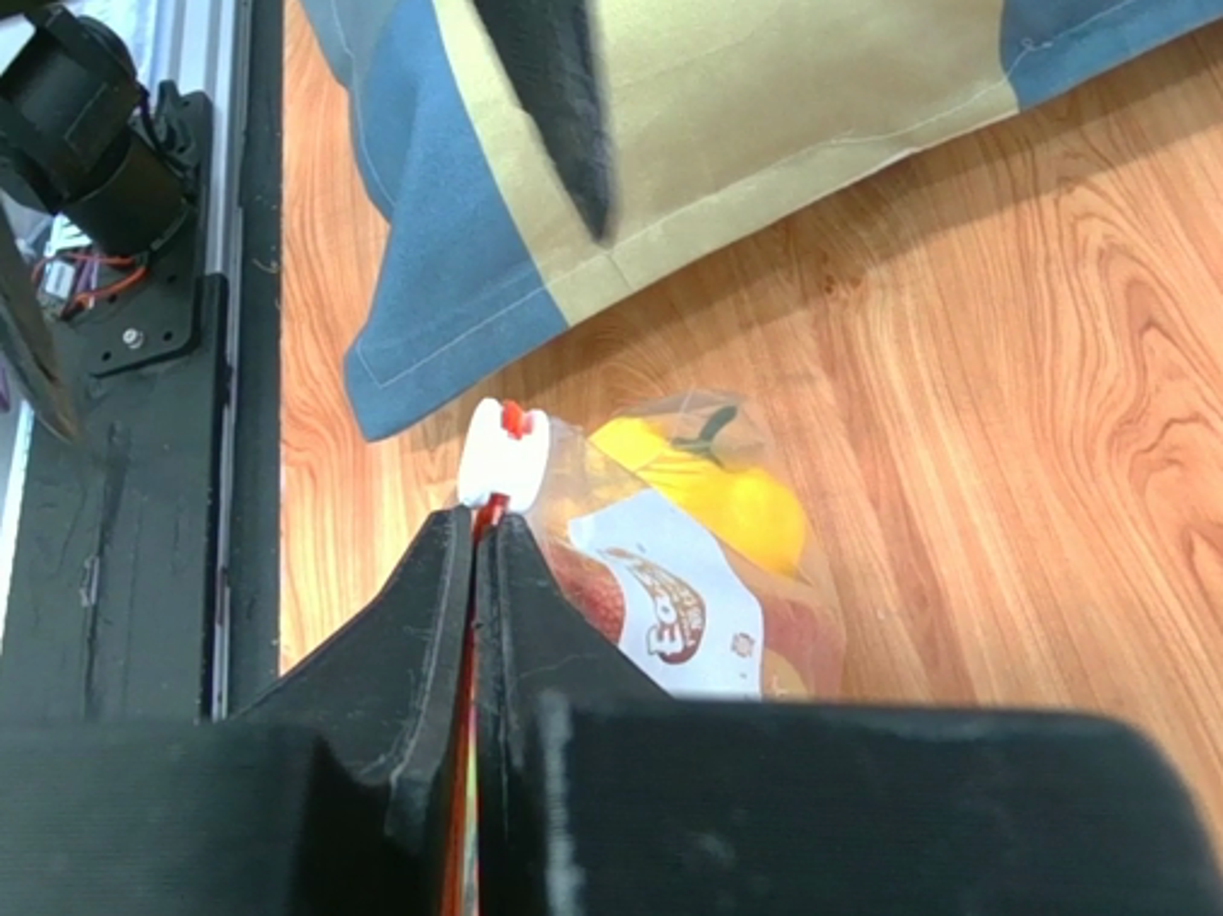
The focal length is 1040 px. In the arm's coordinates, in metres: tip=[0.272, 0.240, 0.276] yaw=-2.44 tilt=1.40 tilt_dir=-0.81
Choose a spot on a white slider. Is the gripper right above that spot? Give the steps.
White slider: pixel (501, 448)
Where the gripper would land: (709, 814)
Error right in the image ≈ 0.008 m (measured parallel to the ground, though from here the point appears left of the landing spot)
Error up in the image ≈ 0.009 m
Image right, in the arm's axes = (cos(yaw), sin(yaw)) = (cos(-2.44), sin(-2.44)) = (-0.764, -0.645)
Image up, in the arm's axes = (-sin(yaw), cos(yaw)) = (0.645, -0.764)
Move = error right × image right + error up × image up = 0.008 × (-0.764, -0.645) + 0.009 × (0.645, -0.764) = (0.000, -0.012) m
Target = tip + move = (0.272, 0.240) + (0.000, -0.012) = (0.272, 0.228) m
Distance to move = √(0.000² + (-0.012)²) = 0.012 m
Lined up (within 0.02 m)? 0.012 < 0.02, so yes
